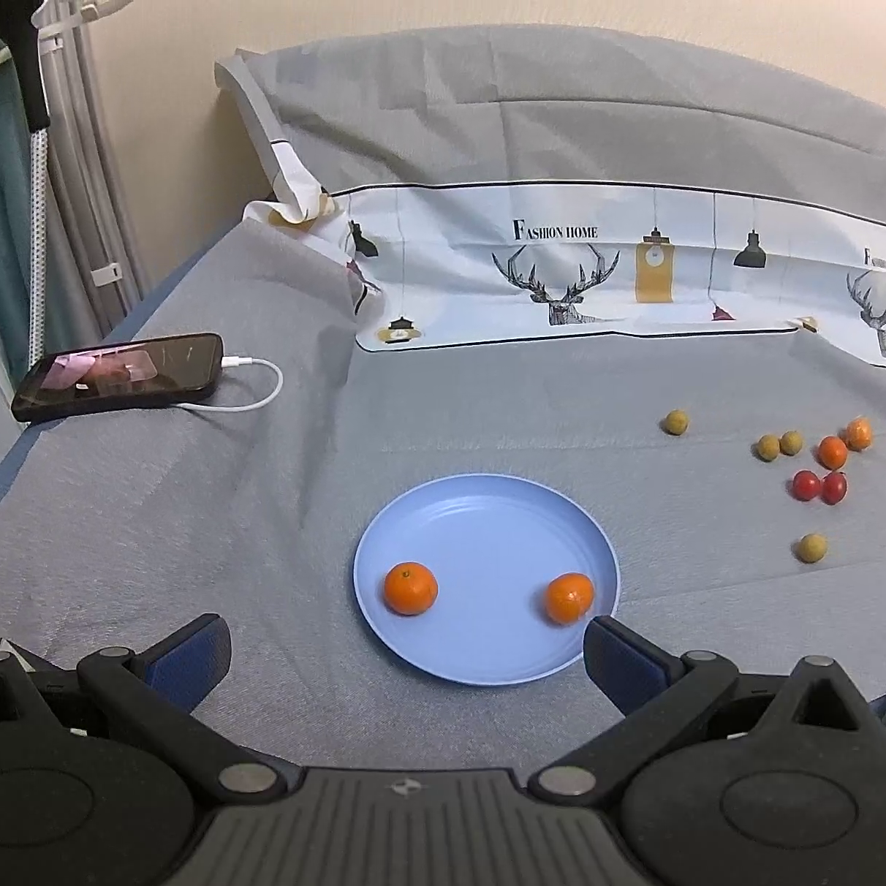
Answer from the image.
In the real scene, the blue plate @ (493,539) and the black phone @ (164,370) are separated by 11 in, point to point.
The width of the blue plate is 8 in.
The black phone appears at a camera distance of 14 in.
